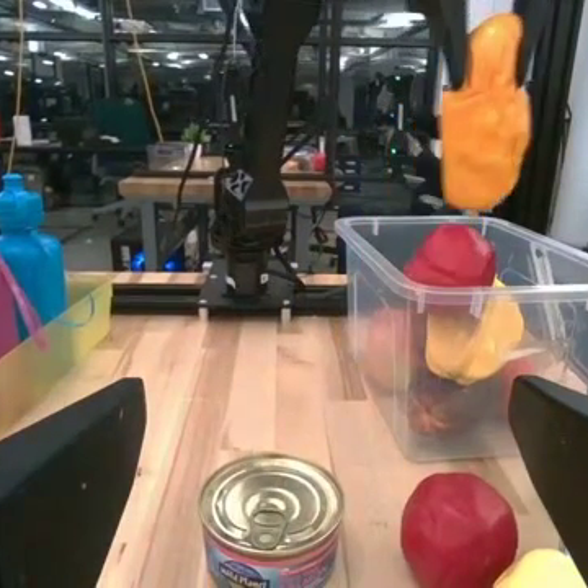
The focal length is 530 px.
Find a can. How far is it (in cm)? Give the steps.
Position in the image: (273, 498)
Edges: (201, 521), (340, 521)
Apparent span = 340 - 201 = 139 px
Real span: about 7.8 cm
Depth = focal length * real span / apparent span = 530 * 7.8 / 139 = 29.7 cm
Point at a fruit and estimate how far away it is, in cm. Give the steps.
Position in the image: (458, 515)
Edges: (402, 530), (516, 530)
Apparent span = 516 - 402 = 114 px
Real span: about 6.2 cm
Depth = focal length * real span / apparent span = 530 * 6.2 / 114 = 28.8 cm
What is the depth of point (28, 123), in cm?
398.7
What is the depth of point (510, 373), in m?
0.385
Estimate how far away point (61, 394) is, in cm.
50.4
